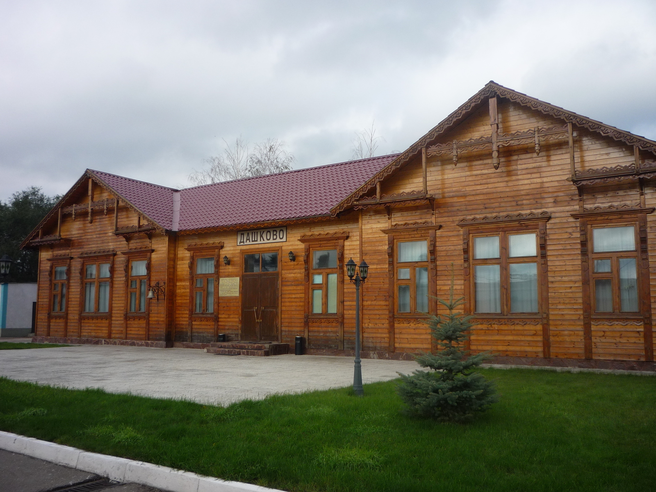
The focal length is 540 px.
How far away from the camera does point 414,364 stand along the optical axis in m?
14.5

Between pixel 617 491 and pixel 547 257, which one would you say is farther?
pixel 547 257

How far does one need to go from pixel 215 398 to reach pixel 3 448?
3.07 metres

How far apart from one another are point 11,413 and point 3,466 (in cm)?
211

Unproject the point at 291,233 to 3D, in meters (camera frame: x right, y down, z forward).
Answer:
(-1.25, -0.44, 18.61)

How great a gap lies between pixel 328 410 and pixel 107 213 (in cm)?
1886

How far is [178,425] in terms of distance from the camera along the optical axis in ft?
23.0

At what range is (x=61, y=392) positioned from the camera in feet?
31.0

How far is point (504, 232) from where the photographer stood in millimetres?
14234

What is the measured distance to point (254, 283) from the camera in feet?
62.8

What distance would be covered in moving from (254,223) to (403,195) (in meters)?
5.84

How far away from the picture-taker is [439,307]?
48.4 feet

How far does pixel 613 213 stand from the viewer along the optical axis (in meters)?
12.8

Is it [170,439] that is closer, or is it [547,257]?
[170,439]

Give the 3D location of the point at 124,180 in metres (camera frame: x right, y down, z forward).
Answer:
(-9.07, -2.92, 24.31)

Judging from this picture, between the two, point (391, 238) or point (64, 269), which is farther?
point (64, 269)

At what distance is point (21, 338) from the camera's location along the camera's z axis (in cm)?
2975

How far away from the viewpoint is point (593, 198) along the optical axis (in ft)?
43.2

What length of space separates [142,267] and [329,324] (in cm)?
898

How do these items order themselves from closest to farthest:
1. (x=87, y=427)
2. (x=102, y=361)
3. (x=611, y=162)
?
(x=87, y=427) → (x=611, y=162) → (x=102, y=361)

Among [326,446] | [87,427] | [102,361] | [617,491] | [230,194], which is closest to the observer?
[617,491]

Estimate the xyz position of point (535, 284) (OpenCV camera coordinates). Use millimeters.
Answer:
(5230, 967, 13742)

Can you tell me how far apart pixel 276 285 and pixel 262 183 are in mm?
5598
